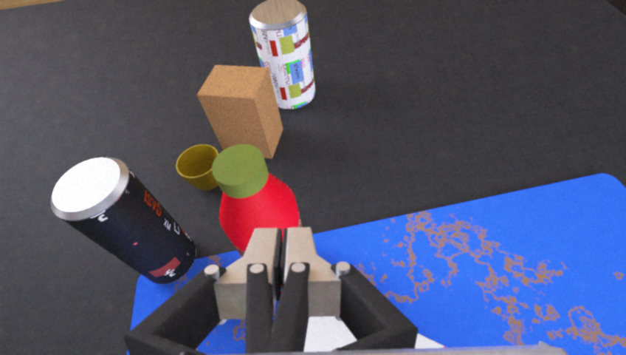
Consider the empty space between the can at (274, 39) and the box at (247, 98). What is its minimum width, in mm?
34

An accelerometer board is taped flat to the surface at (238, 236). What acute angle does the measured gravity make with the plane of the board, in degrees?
23

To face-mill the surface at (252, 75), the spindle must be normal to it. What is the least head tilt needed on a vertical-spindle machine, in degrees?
0

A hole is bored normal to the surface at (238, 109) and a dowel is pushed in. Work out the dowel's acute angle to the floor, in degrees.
0

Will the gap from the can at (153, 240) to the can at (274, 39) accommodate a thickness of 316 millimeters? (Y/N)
N

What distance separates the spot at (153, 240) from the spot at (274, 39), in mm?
244

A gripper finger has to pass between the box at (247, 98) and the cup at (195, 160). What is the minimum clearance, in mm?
18

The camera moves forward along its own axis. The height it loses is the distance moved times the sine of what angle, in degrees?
53

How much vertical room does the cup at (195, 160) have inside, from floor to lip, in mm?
34

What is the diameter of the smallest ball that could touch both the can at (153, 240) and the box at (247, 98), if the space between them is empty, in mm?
117

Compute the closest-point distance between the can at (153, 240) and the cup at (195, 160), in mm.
52

